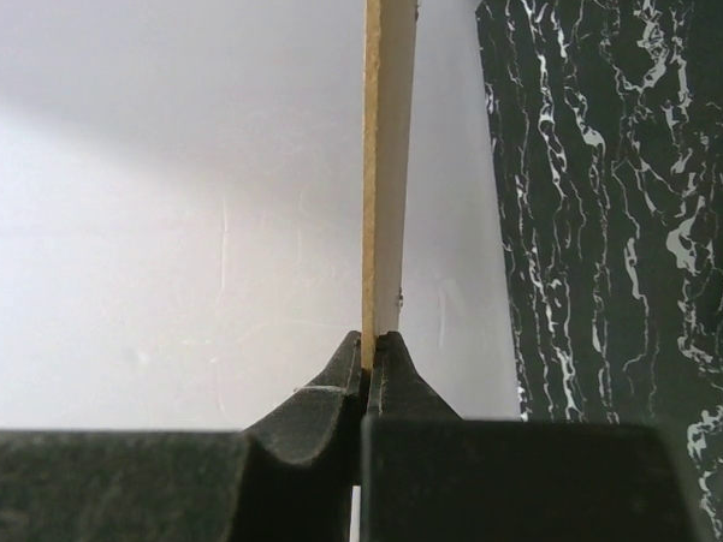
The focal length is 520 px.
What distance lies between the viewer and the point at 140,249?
1.771ft

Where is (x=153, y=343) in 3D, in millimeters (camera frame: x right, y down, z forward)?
(-206, 72, 532)

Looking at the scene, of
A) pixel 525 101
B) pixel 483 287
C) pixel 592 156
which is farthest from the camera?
pixel 483 287

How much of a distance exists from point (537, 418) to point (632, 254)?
240 mm

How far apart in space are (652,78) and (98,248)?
523 millimetres

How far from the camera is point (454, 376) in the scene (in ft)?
2.00

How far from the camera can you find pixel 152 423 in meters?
0.52

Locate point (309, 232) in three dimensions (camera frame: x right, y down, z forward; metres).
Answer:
(-0.056, -0.042, 0.588)

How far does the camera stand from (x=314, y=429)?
7.9 centimetres

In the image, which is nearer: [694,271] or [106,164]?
[694,271]

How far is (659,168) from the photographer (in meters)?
0.40

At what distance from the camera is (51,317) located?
512mm

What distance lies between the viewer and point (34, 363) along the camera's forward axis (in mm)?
503

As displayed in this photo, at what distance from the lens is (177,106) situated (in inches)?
22.29

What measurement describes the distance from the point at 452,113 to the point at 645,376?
38.9 cm

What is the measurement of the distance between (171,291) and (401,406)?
0.50 metres

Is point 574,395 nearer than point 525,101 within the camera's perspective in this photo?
Yes

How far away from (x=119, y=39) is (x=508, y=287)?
504 mm

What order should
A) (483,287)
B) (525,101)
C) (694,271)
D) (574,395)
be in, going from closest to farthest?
(694,271) → (574,395) → (525,101) → (483,287)

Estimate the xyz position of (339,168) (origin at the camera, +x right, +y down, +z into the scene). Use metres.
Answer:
(-0.024, -0.117, 0.605)

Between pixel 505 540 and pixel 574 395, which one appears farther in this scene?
pixel 574 395

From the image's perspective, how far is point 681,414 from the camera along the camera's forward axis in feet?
1.27

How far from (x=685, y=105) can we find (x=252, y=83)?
1.411 feet
